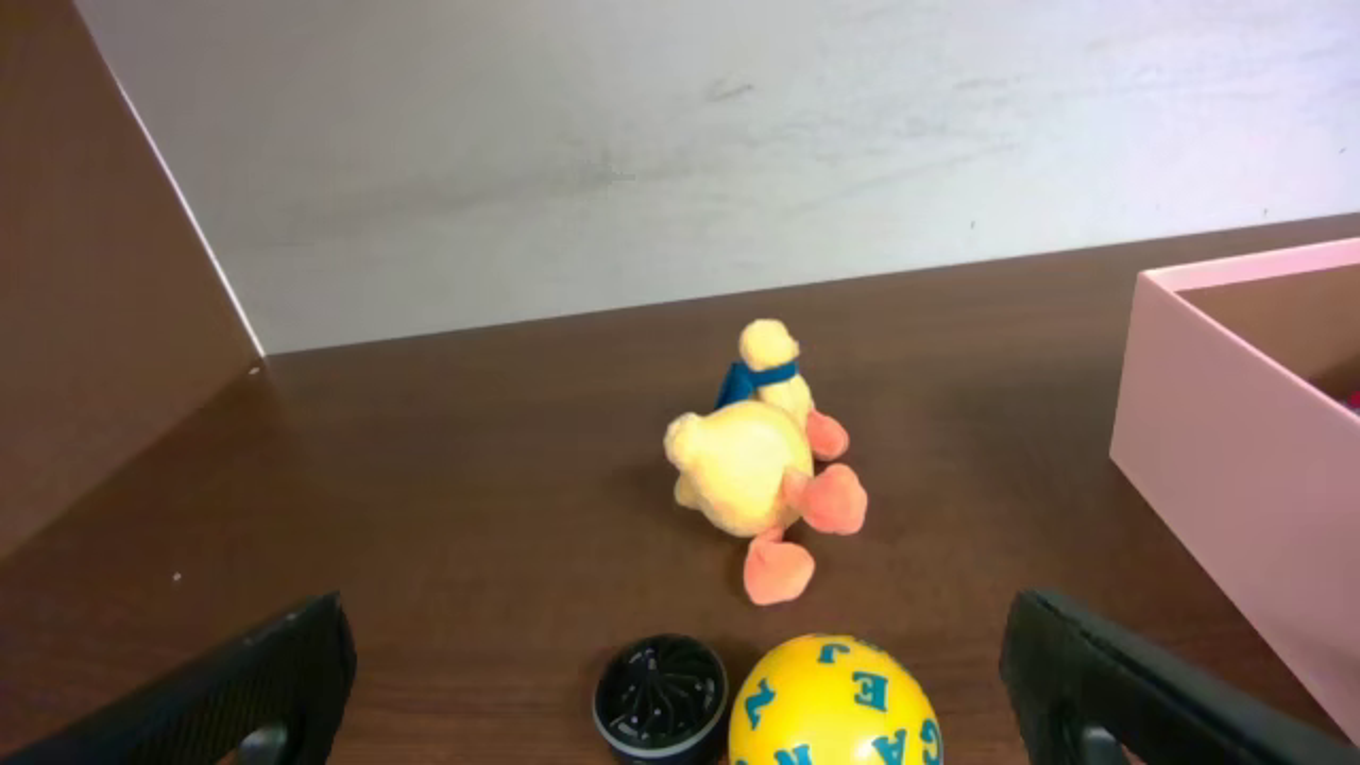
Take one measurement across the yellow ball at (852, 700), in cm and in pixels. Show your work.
True size: about 6.0 cm
Endpoints: (736, 700), (927, 700)
Apparent size = 927 - 736 = 191 px
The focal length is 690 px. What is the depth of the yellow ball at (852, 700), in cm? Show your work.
Depth = focal length * true size / apparent size = 690 * 6.0 / 191 = 21.7 cm
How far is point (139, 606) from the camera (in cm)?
40.0
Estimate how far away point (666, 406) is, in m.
0.481
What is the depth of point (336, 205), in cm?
63.5
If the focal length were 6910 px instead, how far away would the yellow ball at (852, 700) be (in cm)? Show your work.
Depth = focal length * true size / apparent size = 6910 * 6.0 / 191 = 217.1 cm
